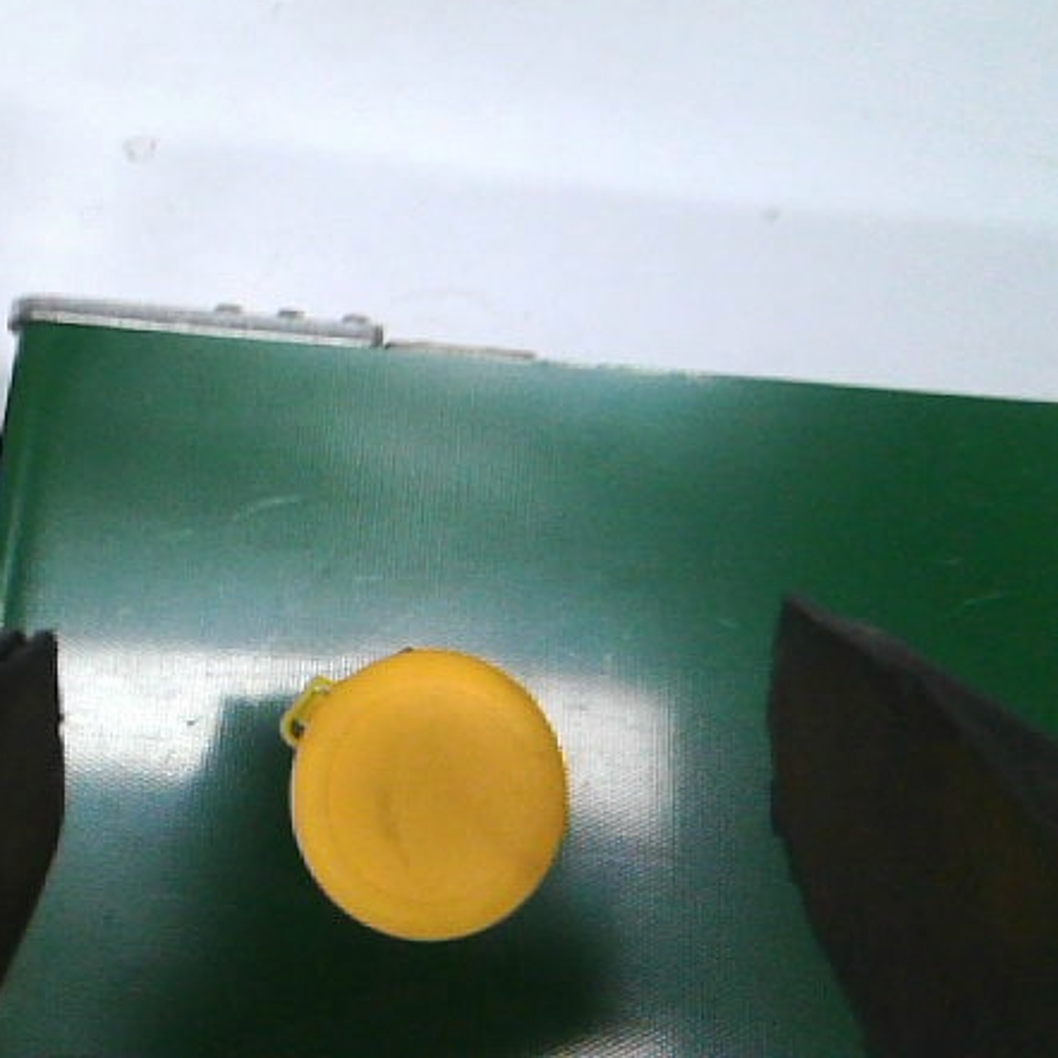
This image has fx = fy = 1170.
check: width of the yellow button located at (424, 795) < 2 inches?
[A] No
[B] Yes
B
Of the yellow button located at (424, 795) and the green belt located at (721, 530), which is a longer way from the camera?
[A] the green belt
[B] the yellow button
A
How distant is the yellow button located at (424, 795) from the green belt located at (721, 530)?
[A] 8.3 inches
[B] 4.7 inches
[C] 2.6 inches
B
